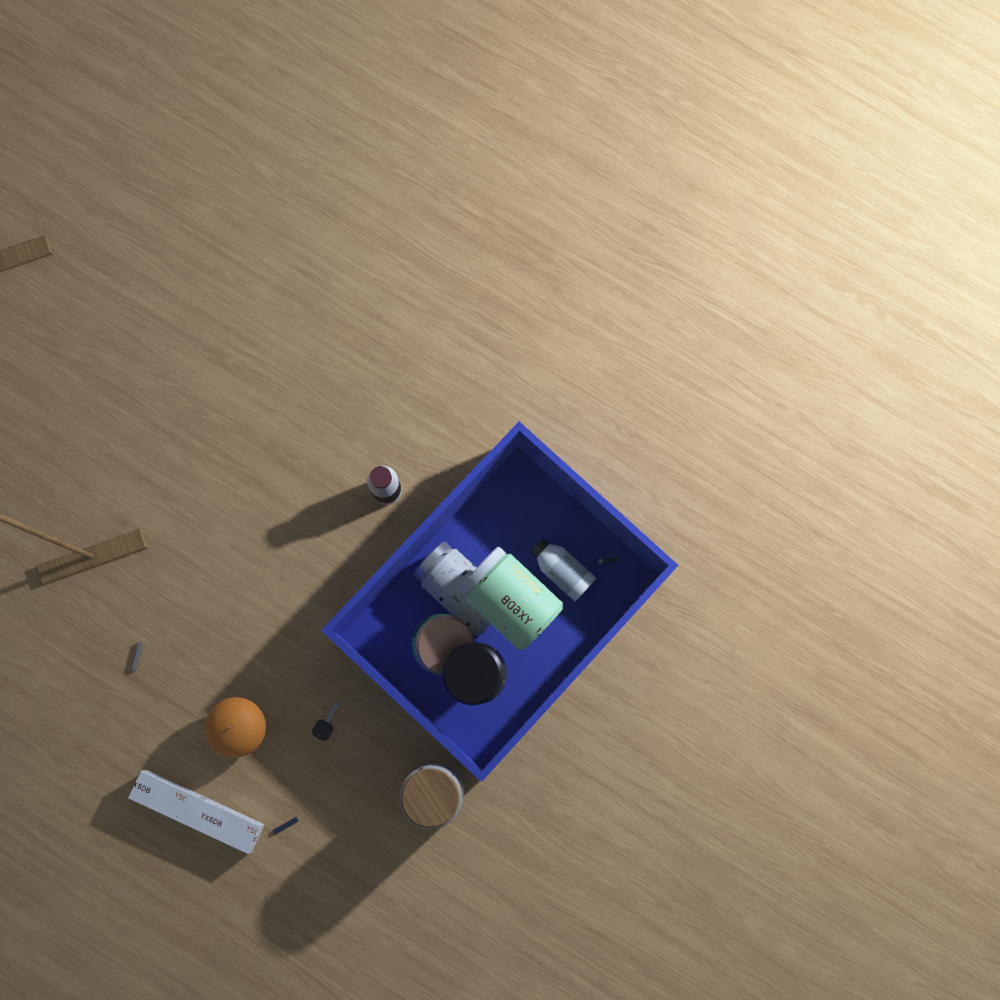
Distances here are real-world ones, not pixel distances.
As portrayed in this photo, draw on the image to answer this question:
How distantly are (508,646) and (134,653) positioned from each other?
0.54 meters

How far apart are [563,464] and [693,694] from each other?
38.8 centimetres

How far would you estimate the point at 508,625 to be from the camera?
1.90 m

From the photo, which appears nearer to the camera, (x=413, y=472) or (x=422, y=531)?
(x=422, y=531)

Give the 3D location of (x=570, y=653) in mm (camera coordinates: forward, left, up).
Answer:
(2033, -102, -222)

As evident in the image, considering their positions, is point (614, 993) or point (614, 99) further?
point (614, 99)

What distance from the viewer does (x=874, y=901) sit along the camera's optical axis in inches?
78.01

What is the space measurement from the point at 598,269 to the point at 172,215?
2.148 feet

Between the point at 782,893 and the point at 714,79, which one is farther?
the point at 714,79

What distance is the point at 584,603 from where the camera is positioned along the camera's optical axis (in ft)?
6.71

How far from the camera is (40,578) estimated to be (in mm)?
2040

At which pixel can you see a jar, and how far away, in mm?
(447, 582), 1978 mm

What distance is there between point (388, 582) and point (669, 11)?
99.6 cm

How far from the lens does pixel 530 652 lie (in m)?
2.03

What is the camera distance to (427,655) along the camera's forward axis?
1.95 metres

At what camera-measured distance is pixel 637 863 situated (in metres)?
1.99

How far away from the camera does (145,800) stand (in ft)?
6.44

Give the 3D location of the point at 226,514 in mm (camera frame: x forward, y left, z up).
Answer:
(2067, 403, -21)
